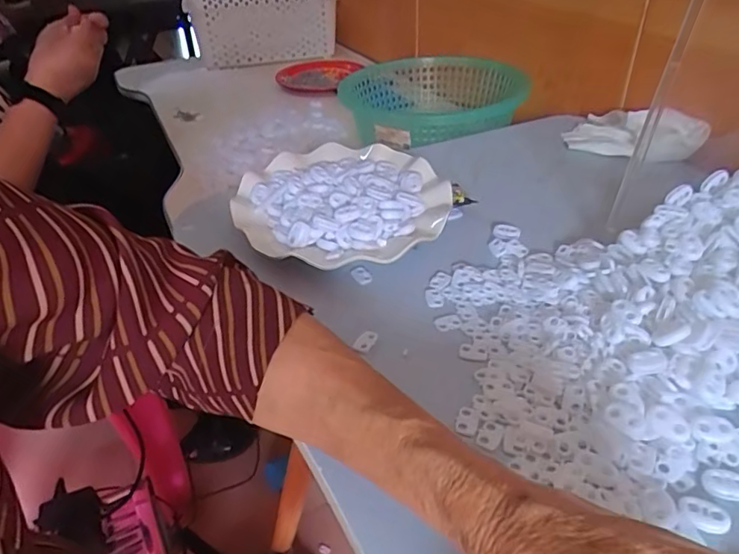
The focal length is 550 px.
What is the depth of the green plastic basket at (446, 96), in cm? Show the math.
Edge pixels: (352, 115), (530, 79)
True span ≈ 25.4 cm
Apparent span = √((530 − 352)² + (115 − 79)²) = 182 px
Depth = focal length × true span / apparent span = 550 × 25.4 / 182 = 76.8 cm
